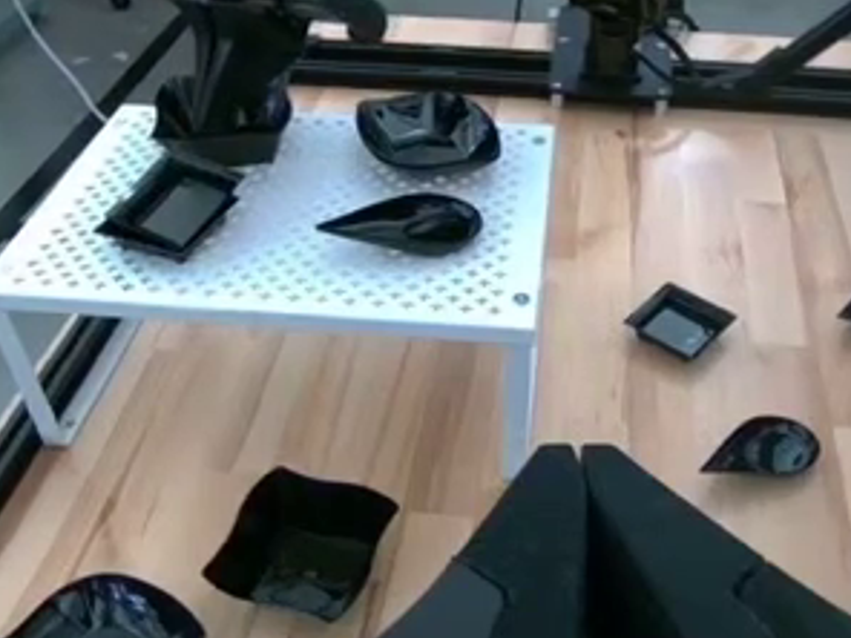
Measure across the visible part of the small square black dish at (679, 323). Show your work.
Real size ≈ 5.6 cm
Opposite edges: (644, 304), (711, 338)
Size in the image = √((711 − 644)² + (338 − 304)²) = 75 px
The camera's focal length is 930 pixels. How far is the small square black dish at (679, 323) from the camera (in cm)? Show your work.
Depth = focal length × real size ÷ size in the image = 930 × 5.6 ÷ 75 = 69.4 cm
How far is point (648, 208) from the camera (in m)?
0.817
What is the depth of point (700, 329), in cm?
68.9
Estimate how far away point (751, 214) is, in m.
0.811
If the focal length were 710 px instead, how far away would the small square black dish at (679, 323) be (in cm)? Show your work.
Depth = focal length × real size ÷ size in the image = 710 × 5.6 ÷ 75 = 53.0 cm
